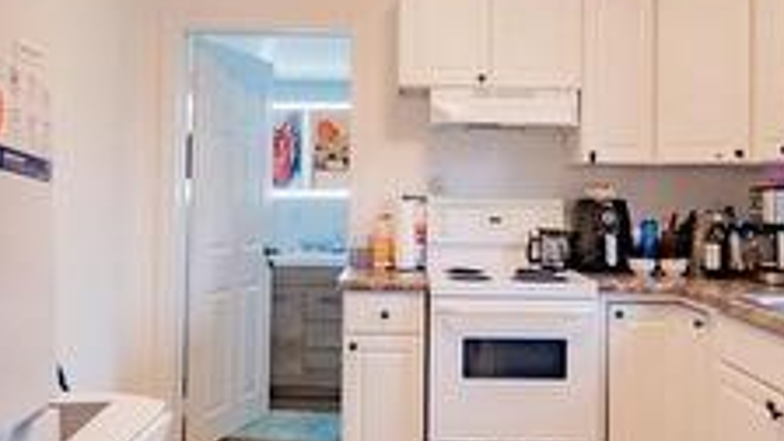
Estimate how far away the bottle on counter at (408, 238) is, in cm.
320.7
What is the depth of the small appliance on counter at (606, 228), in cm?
315.2
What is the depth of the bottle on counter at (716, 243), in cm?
296.1
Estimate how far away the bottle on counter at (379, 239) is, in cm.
322.7
